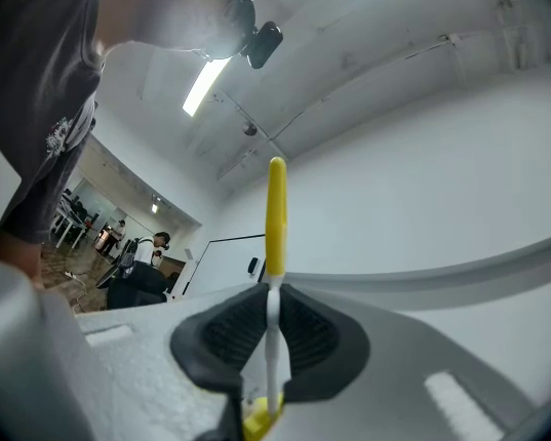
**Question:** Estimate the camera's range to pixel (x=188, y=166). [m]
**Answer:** about 2.886 m

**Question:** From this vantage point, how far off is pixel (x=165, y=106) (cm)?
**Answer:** about 204.4 cm

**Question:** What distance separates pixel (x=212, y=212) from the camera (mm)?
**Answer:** about 3041 mm

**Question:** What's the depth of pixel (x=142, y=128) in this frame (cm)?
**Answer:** about 235.1 cm

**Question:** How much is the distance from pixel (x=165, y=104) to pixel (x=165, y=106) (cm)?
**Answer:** about 4.3 cm

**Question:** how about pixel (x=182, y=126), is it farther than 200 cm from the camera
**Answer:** yes

